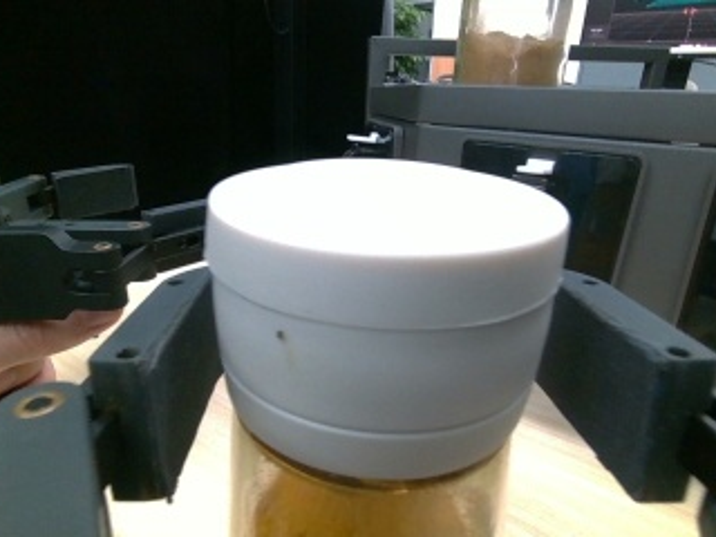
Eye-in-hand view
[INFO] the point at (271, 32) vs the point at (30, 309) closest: the point at (30, 309)
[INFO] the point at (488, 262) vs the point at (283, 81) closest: the point at (488, 262)
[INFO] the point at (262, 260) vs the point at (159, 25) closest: the point at (262, 260)
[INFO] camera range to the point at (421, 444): 70 mm
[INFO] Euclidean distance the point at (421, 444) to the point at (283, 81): 1693 mm
